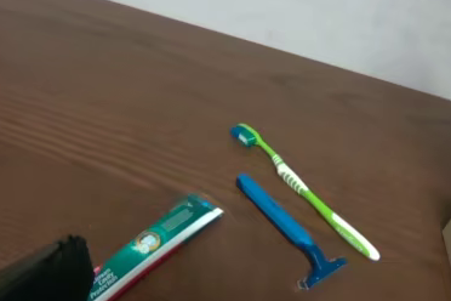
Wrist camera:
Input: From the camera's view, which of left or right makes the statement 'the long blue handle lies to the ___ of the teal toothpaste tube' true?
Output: right
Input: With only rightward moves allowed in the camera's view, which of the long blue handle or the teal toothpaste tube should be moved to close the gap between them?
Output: the teal toothpaste tube
